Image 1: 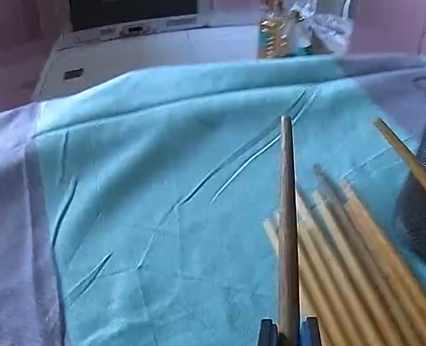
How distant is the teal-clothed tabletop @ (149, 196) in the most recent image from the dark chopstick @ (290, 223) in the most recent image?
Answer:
10.2 cm
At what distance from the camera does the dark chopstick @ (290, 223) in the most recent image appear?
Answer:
About 15.5 cm.
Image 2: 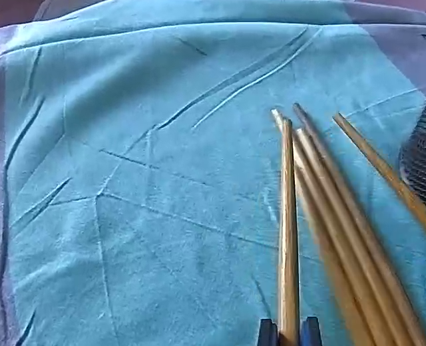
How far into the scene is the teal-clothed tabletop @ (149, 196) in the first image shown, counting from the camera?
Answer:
Roughly 23.2 cm from the viewpoint.
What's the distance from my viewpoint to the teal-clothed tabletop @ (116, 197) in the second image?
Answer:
That's 17.1 cm.
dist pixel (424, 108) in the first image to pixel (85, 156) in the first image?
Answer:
26.5 cm or so.
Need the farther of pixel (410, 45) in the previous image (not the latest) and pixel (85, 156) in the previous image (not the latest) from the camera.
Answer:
Pixel (410, 45) in the previous image (not the latest), by depth.
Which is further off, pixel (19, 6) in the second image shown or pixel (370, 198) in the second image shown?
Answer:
pixel (19, 6) in the second image shown
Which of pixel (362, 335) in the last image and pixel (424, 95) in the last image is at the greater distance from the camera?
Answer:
Pixel (424, 95) in the last image, I'd say.
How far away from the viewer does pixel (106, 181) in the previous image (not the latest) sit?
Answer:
Roughly 23.9 cm from the viewpoint.
